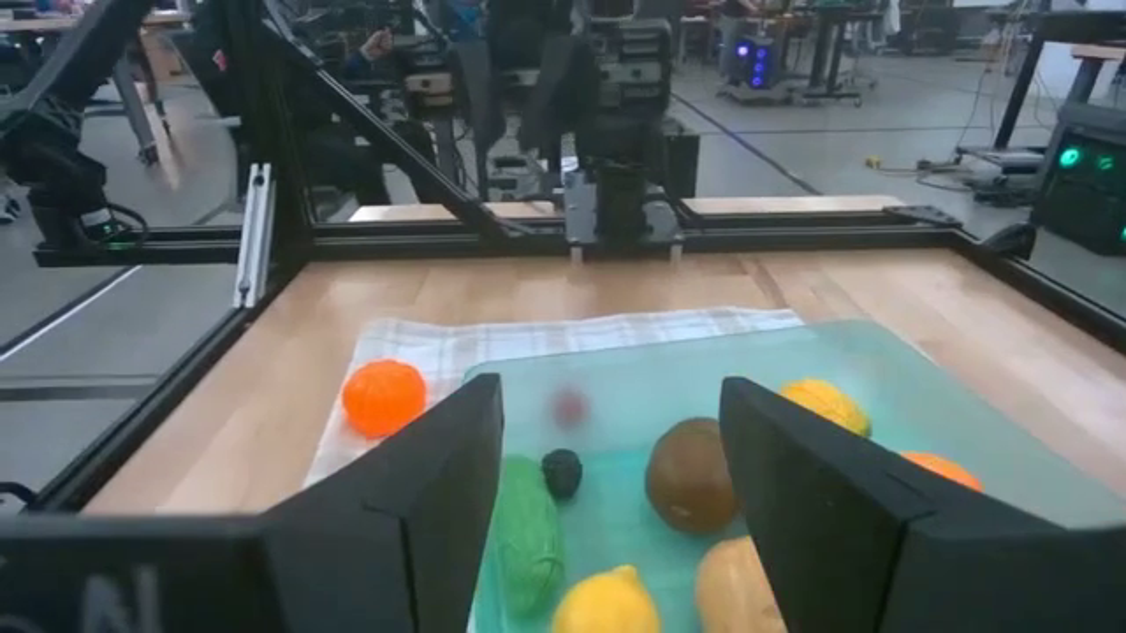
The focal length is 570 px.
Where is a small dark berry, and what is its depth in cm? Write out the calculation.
Pixel: (560, 465)
Edge pixels: (558, 451), (569, 497)
Apparent size = sqrt((569 - 558)^2 + (497 - 451)^2) = 47 px
True size: about 2.5 cm
Distance = focal length * true size / apparent size = 570 * 2.5 / 47 = 30.3 cm
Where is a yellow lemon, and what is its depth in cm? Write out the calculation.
Pixel: (607, 605)
Edge pixels: (563, 598), (651, 598)
Apparent size = 651 - 563 = 88 px
True size: about 3.5 cm
Distance = focal length * true size / apparent size = 570 * 3.5 / 88 = 22.7 cm
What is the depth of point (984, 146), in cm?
370.8
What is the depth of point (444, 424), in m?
0.081
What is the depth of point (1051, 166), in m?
2.841
